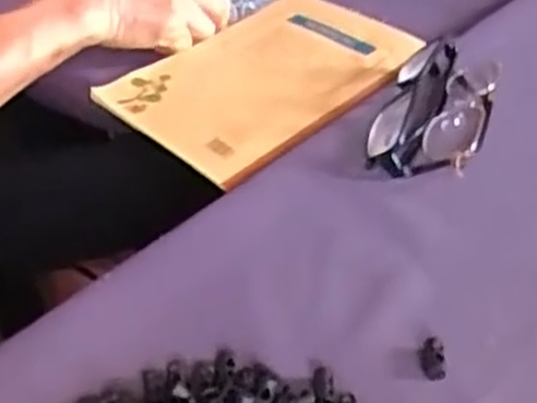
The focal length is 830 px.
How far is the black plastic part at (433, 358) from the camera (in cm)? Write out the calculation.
Edge pixels: (429, 336), (434, 380)
Physical size ≈ 2.0 cm
Size in the image = √((434 - 429)² + (380 - 336)²) = 44 px
Distance from the camera = focal length · physical size / size in the image = 830 · 2.0 / 44 = 37.7 cm
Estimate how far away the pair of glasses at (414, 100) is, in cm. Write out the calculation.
Edge pixels: (446, 39), (382, 167)
Physical size ≈ 9.1 cm
Size in the image = √((446 - 382)² + (167 - 39)²) = 143 px
Distance from the camera = focal length · physical size / size in the image = 830 · 9.1 / 143 = 52.8 cm
